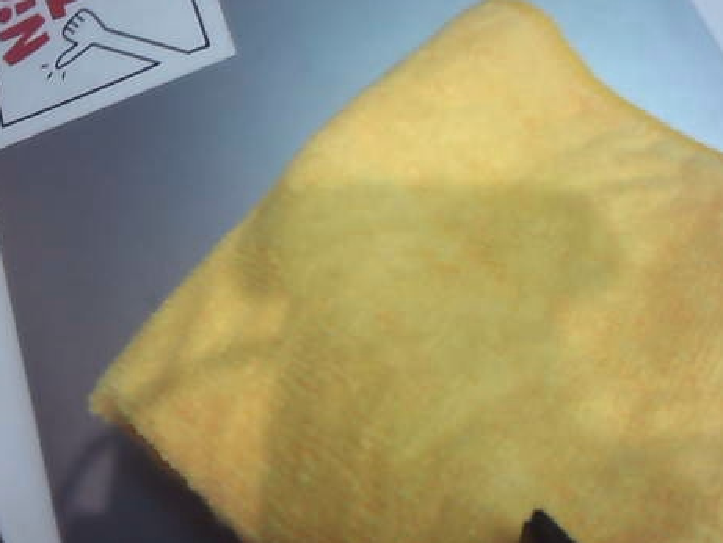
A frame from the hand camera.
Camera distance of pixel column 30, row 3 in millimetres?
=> 249 mm.
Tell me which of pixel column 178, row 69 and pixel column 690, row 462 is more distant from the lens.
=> Pixel column 178, row 69.
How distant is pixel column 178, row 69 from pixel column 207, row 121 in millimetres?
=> 23 mm.
